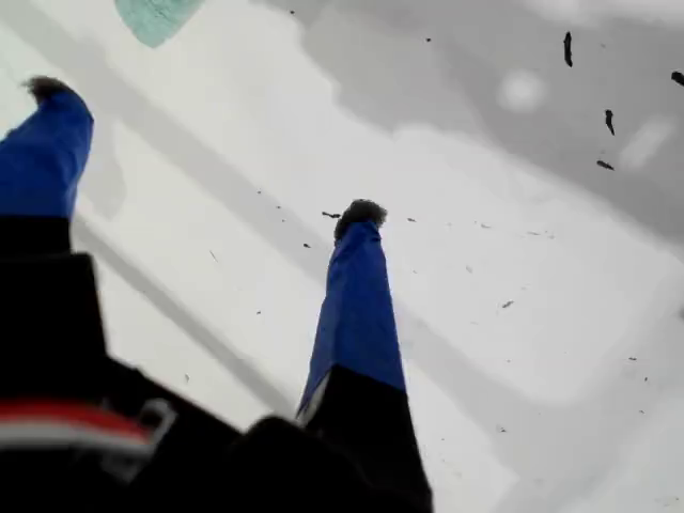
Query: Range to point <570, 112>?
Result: ~18.2 cm
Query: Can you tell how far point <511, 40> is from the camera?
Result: ~17.9 cm
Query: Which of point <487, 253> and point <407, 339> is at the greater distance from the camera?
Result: point <407, 339>
